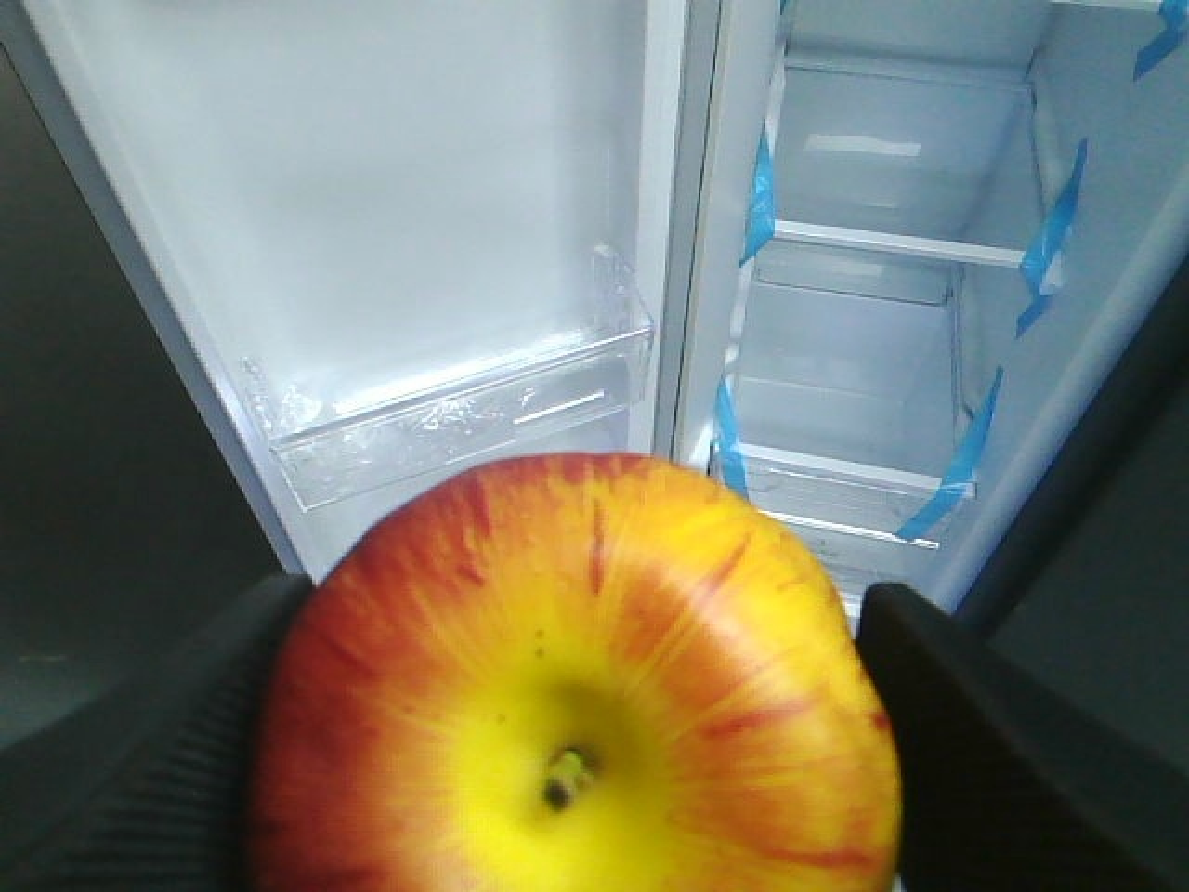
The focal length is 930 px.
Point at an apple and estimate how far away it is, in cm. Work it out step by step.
Pixel: (576, 677)
Opposite edges: (274, 672), (864, 672)
Span in the image = 864 - 274 = 590 px
Actual span ≈ 6.1 cm
Distance from the camera = focal length × actual span / span in the image = 930 × 6.1 / 590 = 9.6 cm
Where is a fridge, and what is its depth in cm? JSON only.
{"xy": [526, 279], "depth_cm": 66.4}
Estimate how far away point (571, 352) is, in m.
0.657
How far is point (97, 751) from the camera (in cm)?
8.0
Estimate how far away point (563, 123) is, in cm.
57.9
